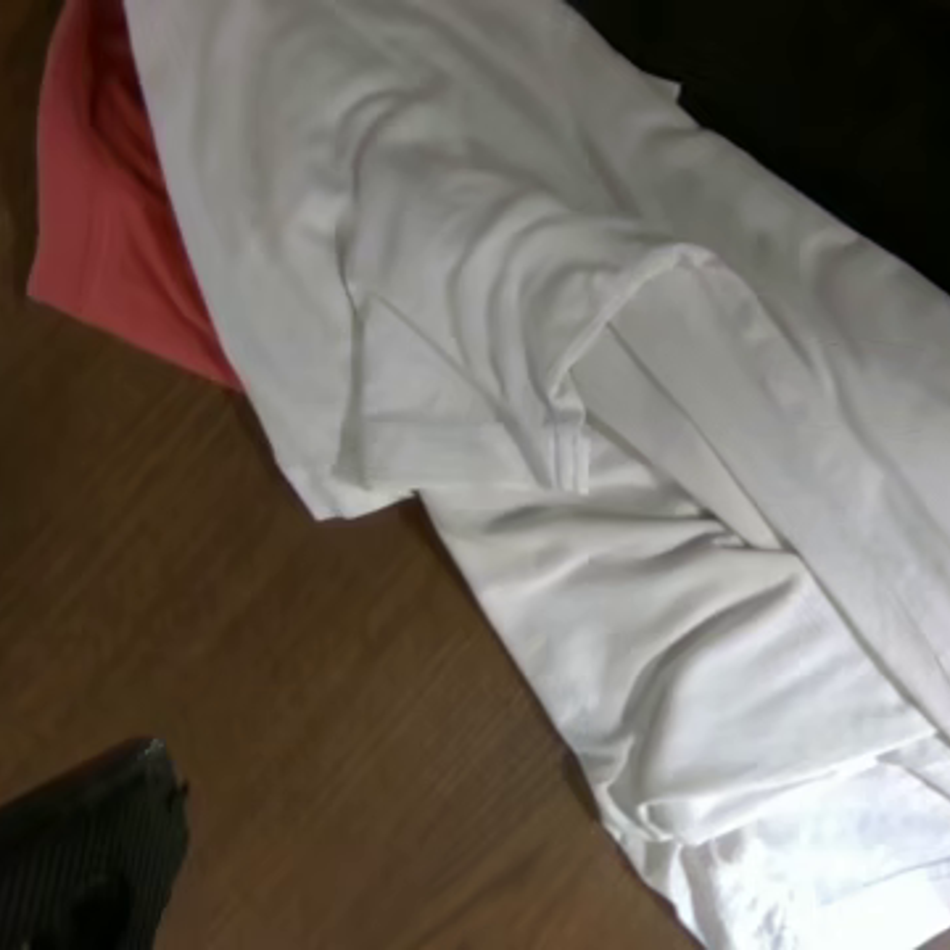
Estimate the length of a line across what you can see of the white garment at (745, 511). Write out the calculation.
Actual size ≈ 19.9 cm
Endpoints: (568, 738), (924, 283)
Size in the image = sqrt((924 - 568)^2 + (738 - 283)^2) = 578 px
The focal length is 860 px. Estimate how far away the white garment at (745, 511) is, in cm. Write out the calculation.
Depth = focal length * actual size / size in the image = 860 * 19.9 / 578 = 29.6 cm
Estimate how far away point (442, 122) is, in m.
0.28
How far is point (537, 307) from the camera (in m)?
0.27
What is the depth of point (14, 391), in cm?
29.3
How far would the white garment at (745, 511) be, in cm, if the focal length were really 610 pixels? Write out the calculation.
Depth = focal length * actual size / size in the image = 610 * 19.9 / 578 = 21.0 cm
